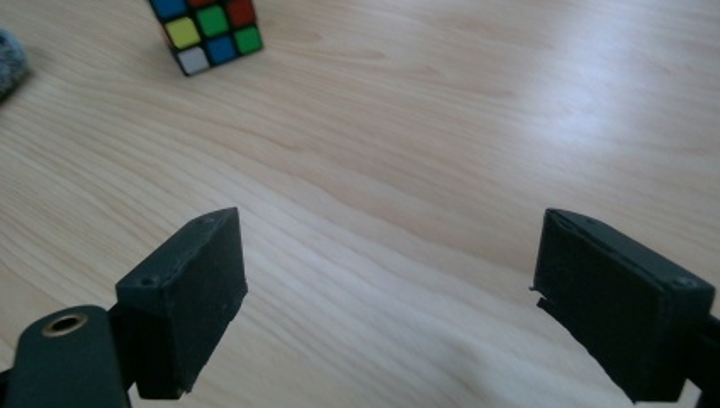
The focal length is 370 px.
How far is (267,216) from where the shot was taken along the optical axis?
175mm

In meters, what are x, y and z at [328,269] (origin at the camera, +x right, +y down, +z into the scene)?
(-0.013, 0.028, 0.159)

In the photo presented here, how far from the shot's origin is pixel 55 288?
0.158 m

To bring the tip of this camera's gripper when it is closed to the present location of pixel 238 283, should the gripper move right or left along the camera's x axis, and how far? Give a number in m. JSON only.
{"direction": "left", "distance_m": 0.039}

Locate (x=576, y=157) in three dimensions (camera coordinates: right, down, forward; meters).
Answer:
(0.112, -0.024, 0.189)

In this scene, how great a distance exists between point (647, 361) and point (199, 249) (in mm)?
85

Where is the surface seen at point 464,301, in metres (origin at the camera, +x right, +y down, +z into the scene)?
(0.042, 0.039, 0.148)

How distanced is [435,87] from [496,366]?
0.516 feet

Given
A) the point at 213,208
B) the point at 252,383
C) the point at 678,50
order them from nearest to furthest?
the point at 252,383, the point at 213,208, the point at 678,50

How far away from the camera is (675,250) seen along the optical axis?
0.158 metres

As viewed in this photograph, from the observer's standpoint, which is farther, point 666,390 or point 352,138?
point 352,138

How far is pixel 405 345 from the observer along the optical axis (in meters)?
0.140

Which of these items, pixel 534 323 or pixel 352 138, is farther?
pixel 352 138

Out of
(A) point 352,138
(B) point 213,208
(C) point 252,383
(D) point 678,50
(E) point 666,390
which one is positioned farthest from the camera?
(D) point 678,50

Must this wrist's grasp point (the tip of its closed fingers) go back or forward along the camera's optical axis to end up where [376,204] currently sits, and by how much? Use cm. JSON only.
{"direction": "forward", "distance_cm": 6.5}

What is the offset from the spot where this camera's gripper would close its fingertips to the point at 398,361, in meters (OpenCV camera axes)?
(0.006, 0.052, 0.024)

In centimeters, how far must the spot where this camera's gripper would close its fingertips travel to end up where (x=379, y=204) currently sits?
6.5

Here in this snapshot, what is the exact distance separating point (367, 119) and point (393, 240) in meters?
0.079

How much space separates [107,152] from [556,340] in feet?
0.780

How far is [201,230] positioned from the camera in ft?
0.266

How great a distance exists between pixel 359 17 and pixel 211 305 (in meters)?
0.253

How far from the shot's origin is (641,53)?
0.235 metres

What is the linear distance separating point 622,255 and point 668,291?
0.035ft

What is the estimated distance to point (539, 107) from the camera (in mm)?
210

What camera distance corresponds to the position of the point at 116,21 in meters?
0.283

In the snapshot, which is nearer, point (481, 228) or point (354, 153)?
point (481, 228)

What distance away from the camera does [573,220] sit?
8.4 cm
